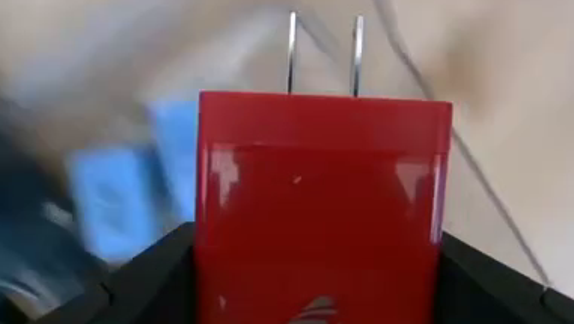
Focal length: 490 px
(1) I'm trying to figure out how much farther back the point at (427, 39) is than the point at (428, 281). Any idea (cm)?
Solution: 17 cm
(2) please estimate depth for the point at (73, 14)
Measure in cm.
Solution: 24 cm
(3) is the point at (317, 115) nearer to camera compared to the point at (62, 207)
Reply YES or NO.
Solution: YES
(4) Roughly how far is the point at (427, 39) from the point at (428, 281) in the actual scene (cm)?
Solution: 19 cm
(5) Say the depth of the point at (482, 65). Measure in cm.
Solution: 26 cm
(6) Guess how far the point at (398, 5) is from the lens. Measure in cm.
Solution: 25 cm
